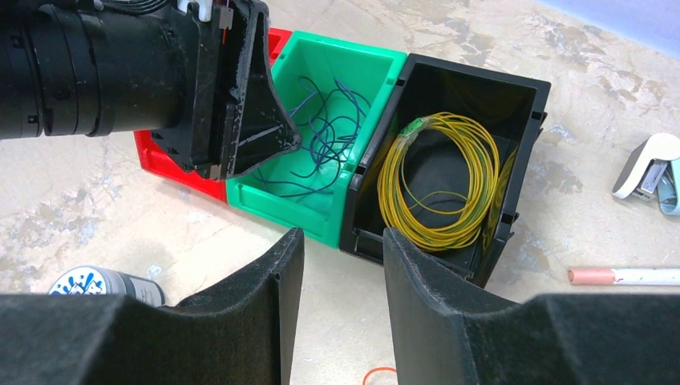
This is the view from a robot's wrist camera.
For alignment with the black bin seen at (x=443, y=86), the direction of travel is right.
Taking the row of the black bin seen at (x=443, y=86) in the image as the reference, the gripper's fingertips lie below it.
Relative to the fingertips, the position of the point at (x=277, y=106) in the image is higher.
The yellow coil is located 18 centimeters from the end effector's fingertips.
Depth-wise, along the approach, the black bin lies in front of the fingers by 20 centimeters.
